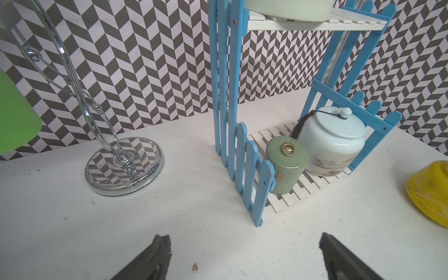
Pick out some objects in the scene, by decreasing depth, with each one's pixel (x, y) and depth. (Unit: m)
chrome table lamp: [125, 166]; 0.330 m
white ceramic jar: [331, 142]; 0.312 m
green ceramic jar: [289, 158]; 0.290 m
blue white wooden shelf: [339, 19]; 0.226 m

